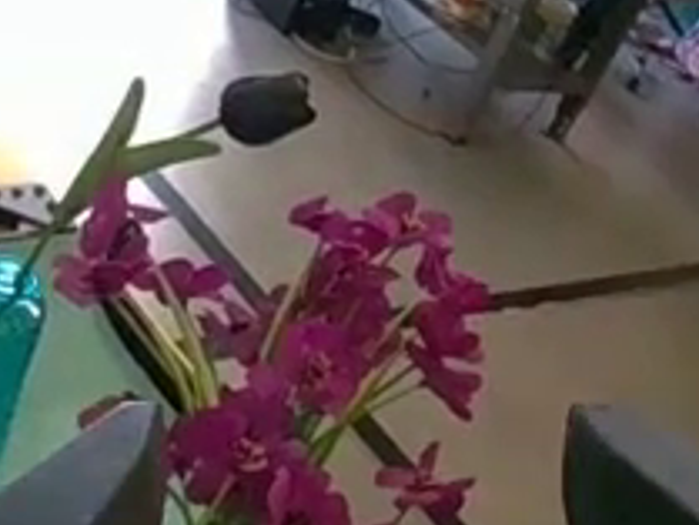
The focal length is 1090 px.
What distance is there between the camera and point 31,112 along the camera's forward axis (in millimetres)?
2694

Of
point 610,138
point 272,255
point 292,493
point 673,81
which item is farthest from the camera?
point 673,81

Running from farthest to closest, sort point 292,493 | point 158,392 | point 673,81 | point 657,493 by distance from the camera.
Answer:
point 673,81
point 158,392
point 292,493
point 657,493

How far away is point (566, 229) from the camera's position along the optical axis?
3.416 meters

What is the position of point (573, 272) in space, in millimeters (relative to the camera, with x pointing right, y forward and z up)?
(643, 3192, -29)

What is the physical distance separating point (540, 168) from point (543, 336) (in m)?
1.077

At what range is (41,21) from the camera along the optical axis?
3.131 meters

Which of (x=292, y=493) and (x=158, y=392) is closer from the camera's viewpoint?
(x=292, y=493)

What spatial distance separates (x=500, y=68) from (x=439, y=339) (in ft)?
10.608

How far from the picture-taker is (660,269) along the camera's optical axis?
3.449 metres

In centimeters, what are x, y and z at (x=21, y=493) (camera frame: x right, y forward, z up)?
(-2.5, 8.1, -1.7)

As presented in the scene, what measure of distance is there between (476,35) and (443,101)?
0.245 metres

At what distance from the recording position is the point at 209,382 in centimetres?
38.0

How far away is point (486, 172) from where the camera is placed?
11.593 feet

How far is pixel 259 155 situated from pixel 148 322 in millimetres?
2239

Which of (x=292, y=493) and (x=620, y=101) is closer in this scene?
(x=292, y=493)

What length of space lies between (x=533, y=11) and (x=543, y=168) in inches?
21.83

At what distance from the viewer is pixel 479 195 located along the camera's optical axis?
3.376 metres

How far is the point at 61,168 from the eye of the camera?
8.368ft

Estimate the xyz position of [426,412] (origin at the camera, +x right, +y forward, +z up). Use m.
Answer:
(0.162, 2.348, -0.322)

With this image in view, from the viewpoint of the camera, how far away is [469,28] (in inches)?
145.14

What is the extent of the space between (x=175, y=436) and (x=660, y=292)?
3.144 meters

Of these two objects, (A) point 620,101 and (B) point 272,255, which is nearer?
(B) point 272,255
